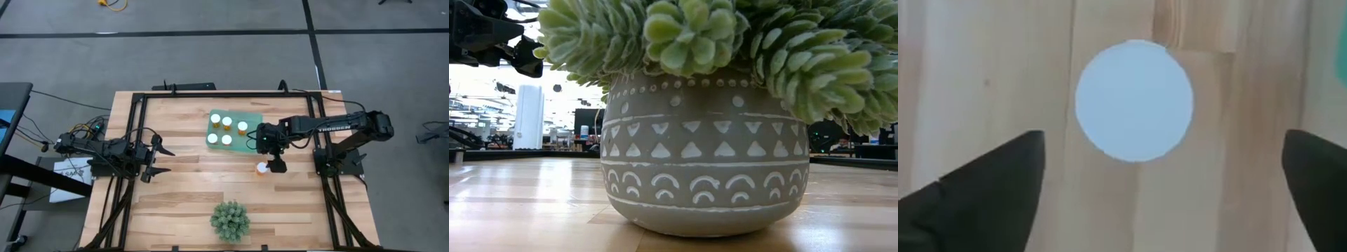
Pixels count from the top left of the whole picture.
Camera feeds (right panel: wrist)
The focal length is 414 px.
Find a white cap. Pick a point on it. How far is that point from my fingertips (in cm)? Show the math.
Where the fingertips would meet: pixel (1164, 144), depth ~ 10.9 cm
White cap: pixel (1134, 99), depth ~ 15.9 cm
Ahead = object depth - fingertip depth = 15.9 - 10.9 = 5.0 cm
Right of the fingertips ~ -0.6 cm
Down from the fingertips ~ -0.9 cm
Straight-line distance = sqrt(ahead**2 + right**2 + down**2) = sqrt(5.0**2 + (-0.6)**2 + (-0.9)**2) = 5.1 cm
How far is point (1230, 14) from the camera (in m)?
0.22
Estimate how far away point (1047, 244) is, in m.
0.24
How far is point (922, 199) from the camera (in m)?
0.07
